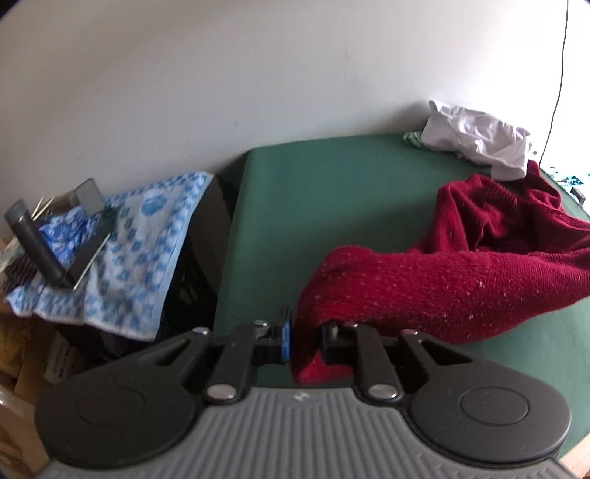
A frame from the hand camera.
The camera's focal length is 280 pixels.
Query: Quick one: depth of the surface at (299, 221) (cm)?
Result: about 44.8 centimetres
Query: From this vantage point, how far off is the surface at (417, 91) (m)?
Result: about 0.602 metres
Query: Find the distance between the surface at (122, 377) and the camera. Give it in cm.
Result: about 5.9 centimetres
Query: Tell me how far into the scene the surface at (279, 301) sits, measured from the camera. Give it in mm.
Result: about 340 millimetres
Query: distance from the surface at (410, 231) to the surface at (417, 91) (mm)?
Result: about 464 millimetres
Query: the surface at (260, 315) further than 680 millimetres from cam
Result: no
